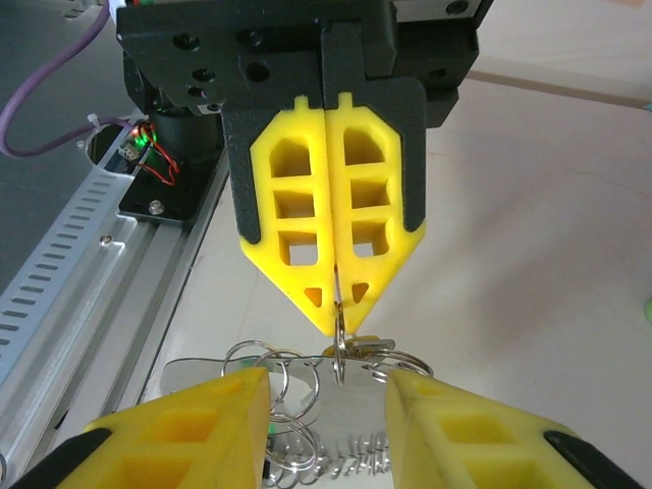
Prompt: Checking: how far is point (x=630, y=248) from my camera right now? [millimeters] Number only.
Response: 411

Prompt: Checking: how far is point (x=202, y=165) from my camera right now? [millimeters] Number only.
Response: 397

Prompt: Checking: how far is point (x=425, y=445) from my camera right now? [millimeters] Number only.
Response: 61

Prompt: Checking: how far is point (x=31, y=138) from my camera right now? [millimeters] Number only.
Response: 410

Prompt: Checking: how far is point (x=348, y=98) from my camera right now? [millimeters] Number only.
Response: 102

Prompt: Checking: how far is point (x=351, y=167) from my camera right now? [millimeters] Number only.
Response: 105

